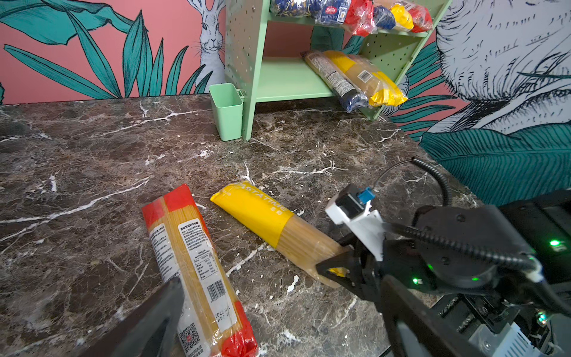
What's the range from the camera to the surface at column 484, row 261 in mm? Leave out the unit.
160

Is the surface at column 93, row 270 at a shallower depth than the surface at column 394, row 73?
Yes

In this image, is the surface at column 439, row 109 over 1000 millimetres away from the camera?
No

